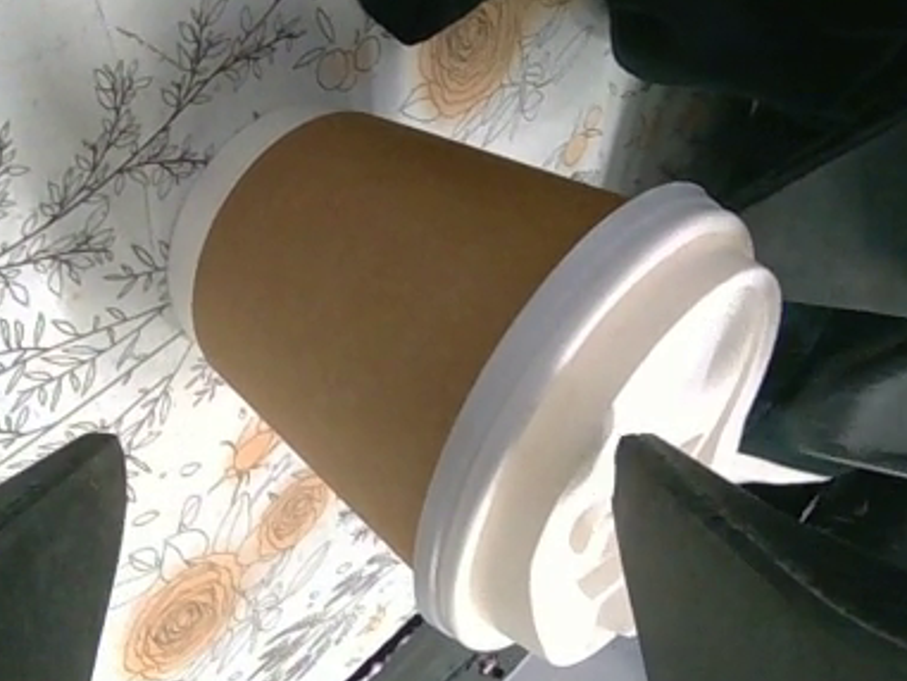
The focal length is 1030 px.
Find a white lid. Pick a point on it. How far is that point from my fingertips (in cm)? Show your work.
Where the fingertips would meet: pixel (373, 442), depth ≈ 14.9 cm
White lid: pixel (639, 344), depth ≈ 15.2 cm
Forward = object depth - fingertip depth = 15.2 - 14.9 = 0.3 cm
Right of the fingertips ≈ 3.9 cm
Down from the fingertips ≈ -1.4 cm
Straight-line distance = √(forward² + right² + down²) = √(0.3² + 3.9² + (-1.4)²) = 4.2 cm
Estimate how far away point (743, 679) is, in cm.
9.5
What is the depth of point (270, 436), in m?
0.269
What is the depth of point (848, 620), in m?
0.078
